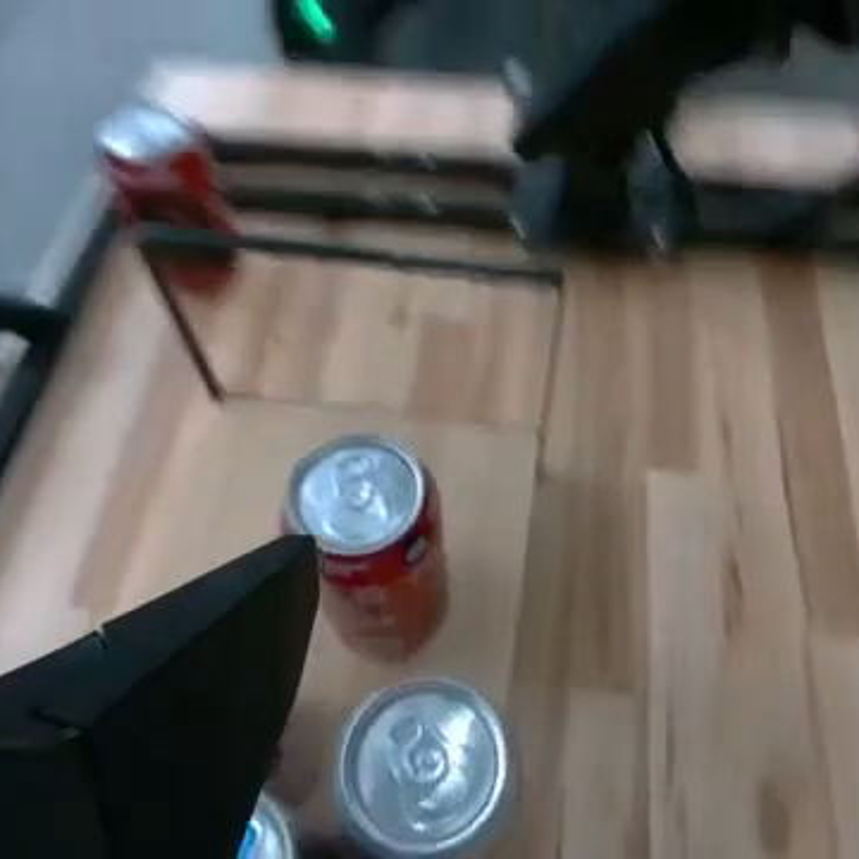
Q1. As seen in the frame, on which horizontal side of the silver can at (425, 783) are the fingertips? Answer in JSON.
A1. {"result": "right"}

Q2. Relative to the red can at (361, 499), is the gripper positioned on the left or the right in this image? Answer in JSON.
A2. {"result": "right"}

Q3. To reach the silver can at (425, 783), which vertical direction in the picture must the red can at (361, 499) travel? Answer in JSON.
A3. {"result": "down"}

